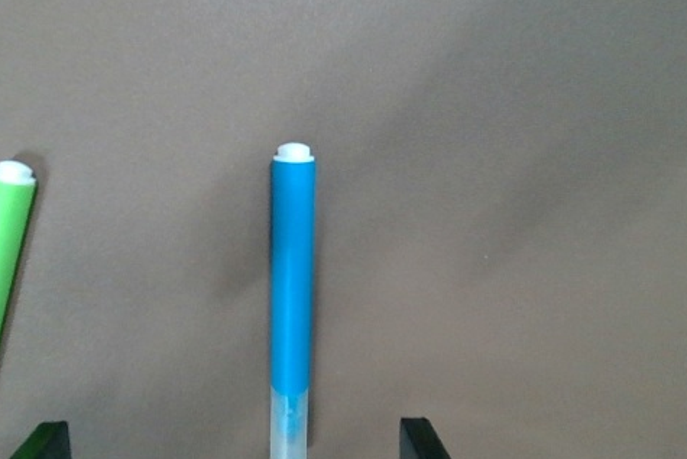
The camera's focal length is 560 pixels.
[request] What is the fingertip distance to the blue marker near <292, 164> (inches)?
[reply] I estimate 3.6 in.
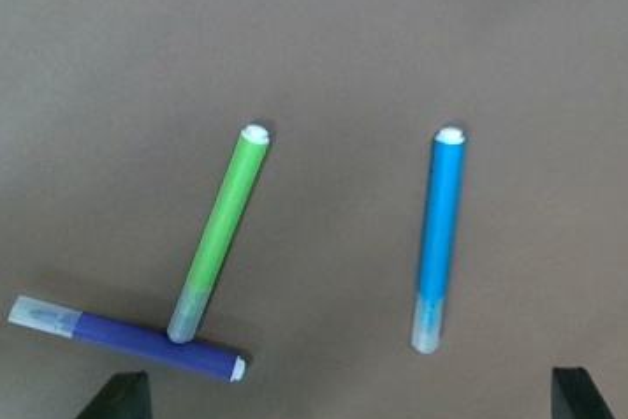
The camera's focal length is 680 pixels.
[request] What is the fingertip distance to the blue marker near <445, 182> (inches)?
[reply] I estimate 8.3 in.
